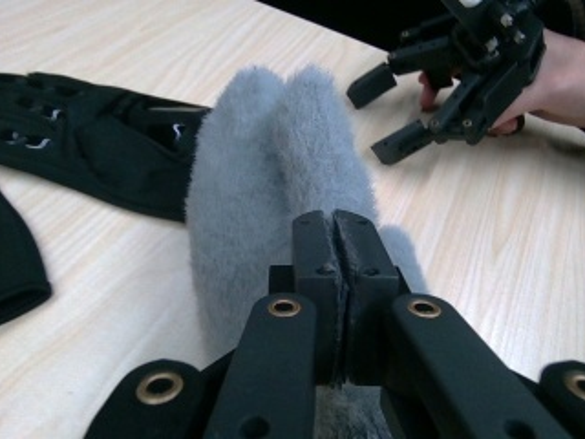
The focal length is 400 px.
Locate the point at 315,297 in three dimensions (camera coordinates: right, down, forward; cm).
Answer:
(0.5, 1.5, 7.9)

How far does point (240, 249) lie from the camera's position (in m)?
0.152

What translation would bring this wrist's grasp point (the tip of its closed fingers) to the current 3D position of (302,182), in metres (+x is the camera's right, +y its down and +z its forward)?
(-0.007, -0.020, 0.022)

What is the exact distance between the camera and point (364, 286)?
0.078 metres

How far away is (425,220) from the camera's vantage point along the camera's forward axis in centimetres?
28.3

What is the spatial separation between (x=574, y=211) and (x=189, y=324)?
0.994ft

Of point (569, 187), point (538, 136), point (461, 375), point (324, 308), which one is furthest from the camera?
point (538, 136)

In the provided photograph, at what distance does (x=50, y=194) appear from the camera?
25.3cm

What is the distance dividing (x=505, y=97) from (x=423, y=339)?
0.846 feet

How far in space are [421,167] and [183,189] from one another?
7.29 inches

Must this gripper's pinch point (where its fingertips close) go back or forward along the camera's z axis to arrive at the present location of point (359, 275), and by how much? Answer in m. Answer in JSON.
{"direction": "back", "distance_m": 0.035}

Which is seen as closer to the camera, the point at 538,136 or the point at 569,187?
the point at 569,187

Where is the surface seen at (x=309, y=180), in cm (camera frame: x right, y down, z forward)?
(0.6, -1.3, 13.3)

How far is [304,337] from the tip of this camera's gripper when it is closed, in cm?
5.2

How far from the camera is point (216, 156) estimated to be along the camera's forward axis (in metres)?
0.172

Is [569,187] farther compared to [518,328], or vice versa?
[569,187]

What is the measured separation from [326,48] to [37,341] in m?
0.355

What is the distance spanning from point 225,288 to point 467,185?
234mm

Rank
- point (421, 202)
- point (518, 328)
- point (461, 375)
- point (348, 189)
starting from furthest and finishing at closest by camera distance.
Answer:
1. point (421, 202)
2. point (518, 328)
3. point (348, 189)
4. point (461, 375)

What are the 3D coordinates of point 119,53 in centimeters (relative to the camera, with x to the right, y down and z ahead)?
(-15.5, -14.8, 35.4)

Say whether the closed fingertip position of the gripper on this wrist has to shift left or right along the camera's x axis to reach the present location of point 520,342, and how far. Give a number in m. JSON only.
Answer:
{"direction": "right", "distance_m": 0.126}

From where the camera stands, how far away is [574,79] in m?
0.284

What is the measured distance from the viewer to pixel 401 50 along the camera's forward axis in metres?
0.320

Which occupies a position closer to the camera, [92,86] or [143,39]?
[92,86]

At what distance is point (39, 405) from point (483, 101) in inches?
11.96

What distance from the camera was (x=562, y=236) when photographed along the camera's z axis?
292 millimetres

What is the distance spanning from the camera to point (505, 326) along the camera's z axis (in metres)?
0.240
